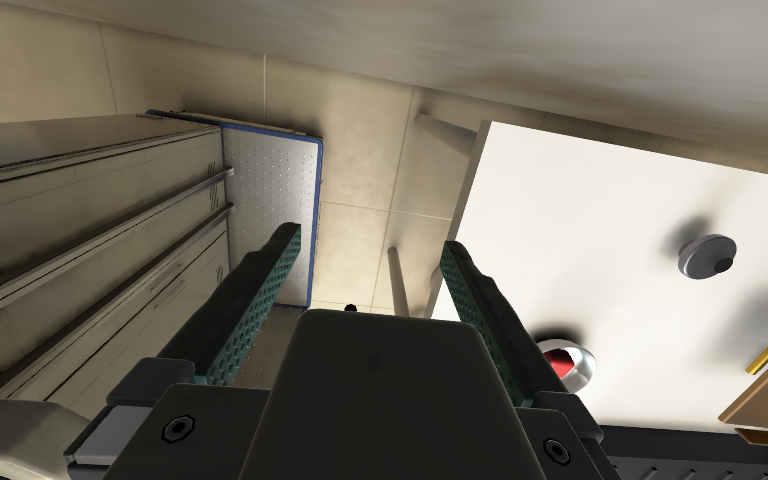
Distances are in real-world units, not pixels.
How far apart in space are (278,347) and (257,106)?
36.56 inches

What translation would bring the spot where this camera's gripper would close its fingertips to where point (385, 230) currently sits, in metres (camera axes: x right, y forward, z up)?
(0.014, 1.217, 0.048)

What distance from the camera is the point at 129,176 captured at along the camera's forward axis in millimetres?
613

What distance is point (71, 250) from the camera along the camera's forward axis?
1.585 feet

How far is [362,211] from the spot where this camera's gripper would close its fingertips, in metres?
1.181

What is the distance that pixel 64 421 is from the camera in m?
0.275

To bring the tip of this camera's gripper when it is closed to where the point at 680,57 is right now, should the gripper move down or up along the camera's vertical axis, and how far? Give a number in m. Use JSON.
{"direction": "up", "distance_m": 0.146}

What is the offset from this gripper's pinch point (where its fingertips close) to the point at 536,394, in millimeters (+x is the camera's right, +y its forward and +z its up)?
(47, -91, -38)

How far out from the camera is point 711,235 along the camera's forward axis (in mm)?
438

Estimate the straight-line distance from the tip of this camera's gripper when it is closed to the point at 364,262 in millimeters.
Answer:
1295

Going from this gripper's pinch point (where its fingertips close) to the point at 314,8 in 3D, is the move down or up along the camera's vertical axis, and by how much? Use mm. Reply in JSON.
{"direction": "up", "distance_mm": 235}

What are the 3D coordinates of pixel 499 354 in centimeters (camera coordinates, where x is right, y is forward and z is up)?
(3.6, 9.3, -3.6)

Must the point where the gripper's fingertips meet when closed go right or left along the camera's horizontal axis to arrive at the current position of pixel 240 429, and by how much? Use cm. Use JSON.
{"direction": "left", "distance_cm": 1.8}

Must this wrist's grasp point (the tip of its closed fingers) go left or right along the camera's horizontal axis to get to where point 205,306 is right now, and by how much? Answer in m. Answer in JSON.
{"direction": "left", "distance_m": 0.049}

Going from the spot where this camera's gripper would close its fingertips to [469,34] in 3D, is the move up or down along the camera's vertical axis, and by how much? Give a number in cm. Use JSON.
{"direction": "up", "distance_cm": 19.9}

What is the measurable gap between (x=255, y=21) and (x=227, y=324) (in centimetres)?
50.7

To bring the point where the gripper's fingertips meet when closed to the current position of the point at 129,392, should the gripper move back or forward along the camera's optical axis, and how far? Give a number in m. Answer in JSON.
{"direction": "back", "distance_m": 0.107}

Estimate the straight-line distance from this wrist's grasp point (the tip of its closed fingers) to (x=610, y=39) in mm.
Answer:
239

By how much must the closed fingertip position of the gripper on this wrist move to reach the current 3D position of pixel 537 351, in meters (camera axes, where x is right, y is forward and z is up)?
(0.055, -0.075, -0.032)

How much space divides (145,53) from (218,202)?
23.26 inches
